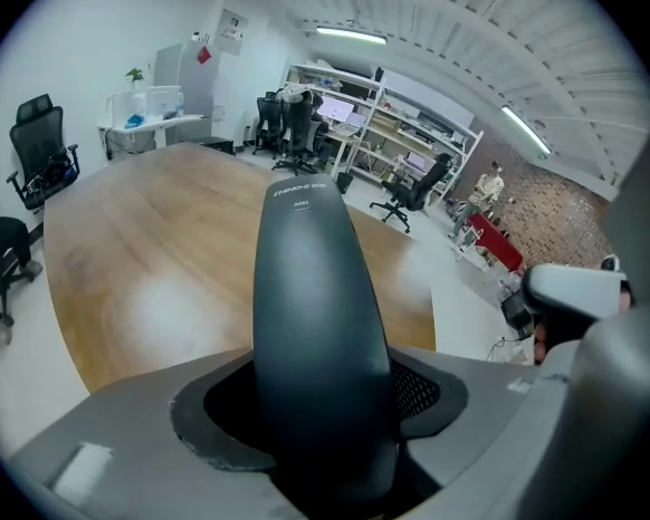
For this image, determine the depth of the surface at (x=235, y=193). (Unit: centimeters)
Around 30.5 centimeters
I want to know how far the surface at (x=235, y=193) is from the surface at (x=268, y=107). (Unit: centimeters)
Around 259.1 centimeters
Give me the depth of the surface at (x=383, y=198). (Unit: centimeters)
Around 261.8 centimeters
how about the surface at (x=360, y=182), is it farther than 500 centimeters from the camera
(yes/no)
No
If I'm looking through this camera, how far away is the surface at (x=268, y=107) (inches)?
Around 70.8 inches
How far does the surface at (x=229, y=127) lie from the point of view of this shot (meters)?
Around 1.799 meters
